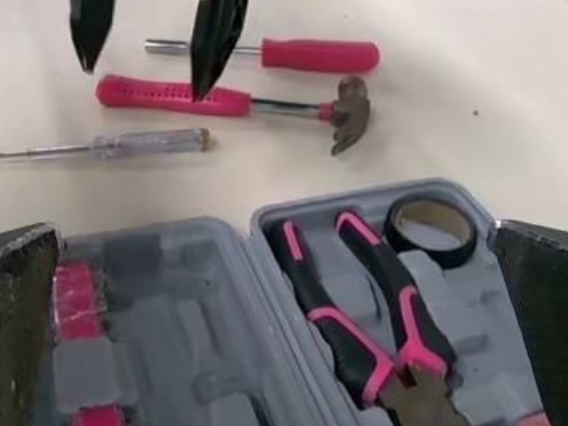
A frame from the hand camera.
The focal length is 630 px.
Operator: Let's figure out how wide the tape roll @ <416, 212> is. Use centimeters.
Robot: about 4.2 cm
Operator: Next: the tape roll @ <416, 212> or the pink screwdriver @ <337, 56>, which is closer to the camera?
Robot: the tape roll
